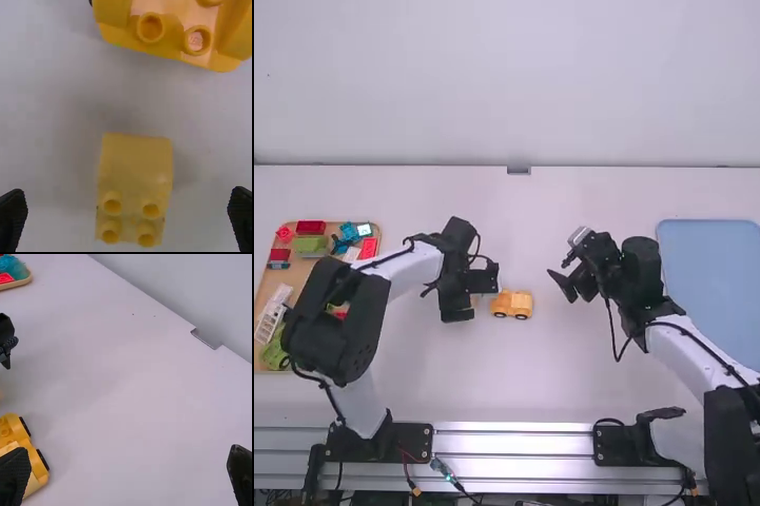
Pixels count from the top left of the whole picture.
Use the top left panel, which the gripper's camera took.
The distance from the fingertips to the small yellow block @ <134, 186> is 1.3 cm.
